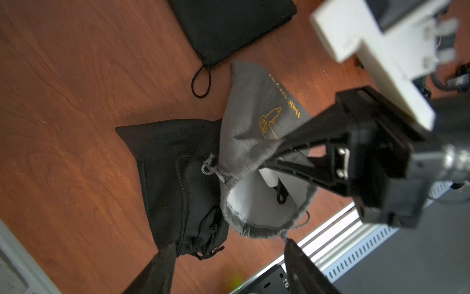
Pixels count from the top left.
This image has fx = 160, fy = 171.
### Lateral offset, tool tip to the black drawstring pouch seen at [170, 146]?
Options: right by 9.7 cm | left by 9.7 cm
left by 9.7 cm

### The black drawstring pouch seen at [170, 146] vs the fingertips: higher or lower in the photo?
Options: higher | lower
higher

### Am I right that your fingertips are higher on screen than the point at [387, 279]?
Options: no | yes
yes

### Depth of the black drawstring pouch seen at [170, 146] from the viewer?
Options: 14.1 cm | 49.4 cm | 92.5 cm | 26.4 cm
26.4 cm

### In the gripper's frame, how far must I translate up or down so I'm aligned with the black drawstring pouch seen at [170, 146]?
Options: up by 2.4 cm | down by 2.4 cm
down by 2.4 cm

